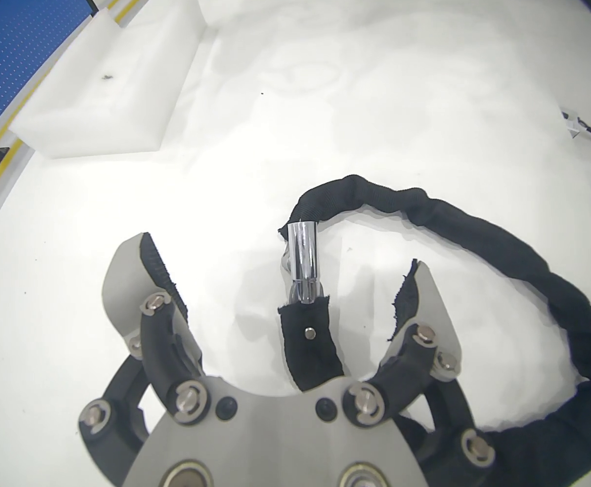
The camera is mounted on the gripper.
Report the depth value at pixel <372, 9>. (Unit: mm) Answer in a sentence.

Measured from the camera, pixel <372, 9> is 307 mm away.

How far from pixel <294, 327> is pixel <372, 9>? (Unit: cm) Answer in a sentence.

Pixel <372, 9> and pixel <294, 327> are 42.2 cm apart.

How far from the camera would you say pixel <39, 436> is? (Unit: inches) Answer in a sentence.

The distance from the camera to pixel <39, 436> is 5.3 in.

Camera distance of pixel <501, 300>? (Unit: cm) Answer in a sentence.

The estimated depth of pixel <501, 300> from the camera is 15.6 cm.

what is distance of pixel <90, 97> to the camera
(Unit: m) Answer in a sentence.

From the viewpoint of this photo, pixel <90, 97> is 0.261 m away.

